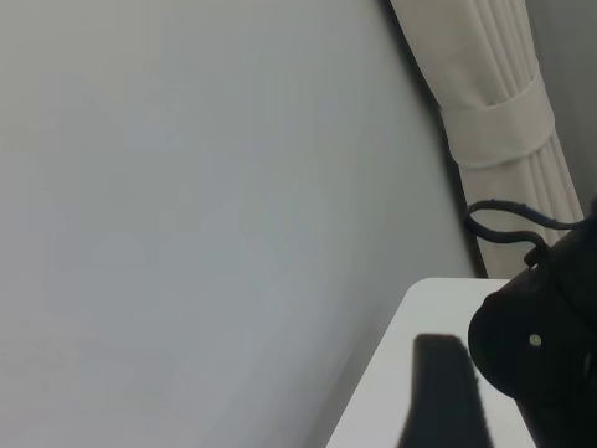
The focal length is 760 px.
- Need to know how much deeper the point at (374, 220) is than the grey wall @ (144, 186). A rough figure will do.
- ~40 centimetres.
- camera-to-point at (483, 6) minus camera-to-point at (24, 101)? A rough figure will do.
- ~53 centimetres.
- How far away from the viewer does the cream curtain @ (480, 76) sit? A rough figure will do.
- ~116 centimetres.
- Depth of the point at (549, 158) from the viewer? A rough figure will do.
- ~132 centimetres.
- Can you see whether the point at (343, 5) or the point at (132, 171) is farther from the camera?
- The point at (343, 5).
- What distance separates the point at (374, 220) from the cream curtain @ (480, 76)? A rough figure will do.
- ~30 centimetres.
